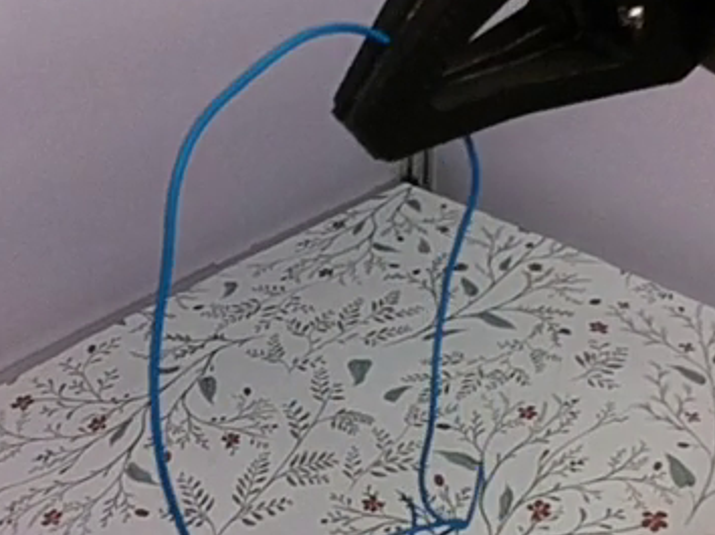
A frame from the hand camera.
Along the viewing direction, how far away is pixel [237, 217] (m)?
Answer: Roughly 0.696 m from the viewpoint.
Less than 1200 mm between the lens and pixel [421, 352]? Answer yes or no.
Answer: yes
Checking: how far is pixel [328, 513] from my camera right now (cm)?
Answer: 41.6 cm.
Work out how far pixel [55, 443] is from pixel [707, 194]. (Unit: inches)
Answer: Close to 24.1 in.
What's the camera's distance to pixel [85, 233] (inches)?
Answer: 22.7 in.
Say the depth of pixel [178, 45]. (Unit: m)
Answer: About 0.571 m.
